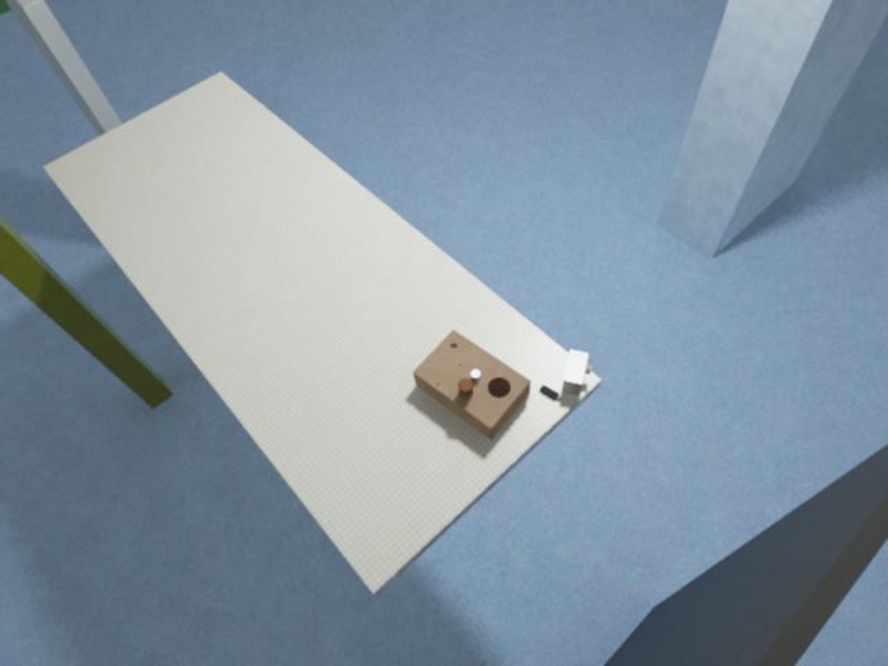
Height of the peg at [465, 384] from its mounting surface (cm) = 3.0cm
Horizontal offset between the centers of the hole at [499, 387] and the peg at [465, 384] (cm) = 5.9cm
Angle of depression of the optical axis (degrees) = 57 degrees
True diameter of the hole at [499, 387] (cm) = 4.1cm
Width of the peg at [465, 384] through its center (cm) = 2.5cm
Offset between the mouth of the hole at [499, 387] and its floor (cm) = 3.7cm
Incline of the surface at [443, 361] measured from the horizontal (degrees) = 0 degrees
